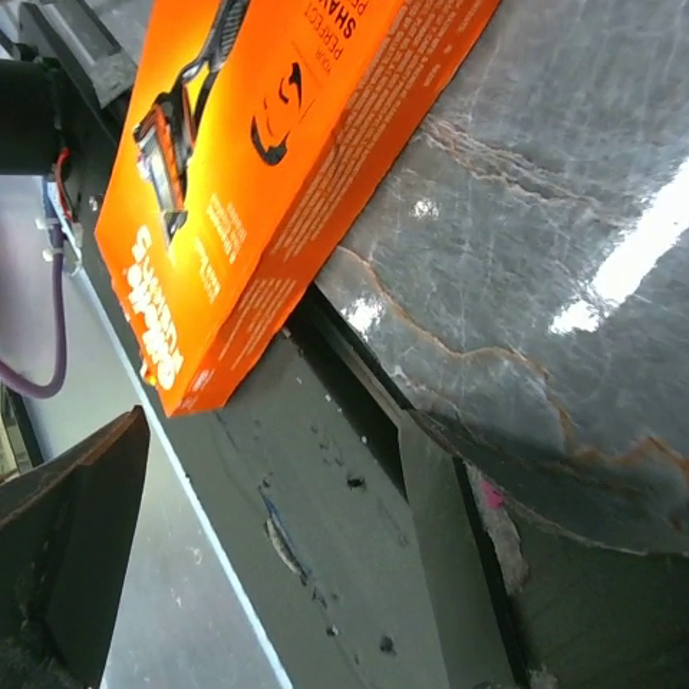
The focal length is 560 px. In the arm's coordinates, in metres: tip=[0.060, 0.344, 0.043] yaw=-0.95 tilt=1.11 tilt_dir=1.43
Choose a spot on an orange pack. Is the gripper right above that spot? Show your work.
Orange pack: at (273, 114)
Where the gripper would land: (370, 401)
Gap right in the image ≈ -0.007 m
Gap up in the image ≈ 0.079 m
Image right, in the arm's axes = (cos(yaw), sin(yaw)) = (cos(-0.95), sin(-0.95)) = (0.582, -0.813)
Image up, in the arm's axes = (-sin(yaw), cos(yaw)) = (0.813, 0.582)
Move = gap right * image right + gap up * image up = -0.007 * (0.582, -0.813) + 0.079 * (0.813, 0.582) = (0.060, 0.052) m
Goal = tip + move = (0.060, 0.344) + (0.060, 0.052) = (0.120, 0.396) m
Length of the move = sqrt(0.060^2 + 0.052^2) = 0.079 m
Lined up (within 0.02 m)? 0.079 >= 0.02, so no
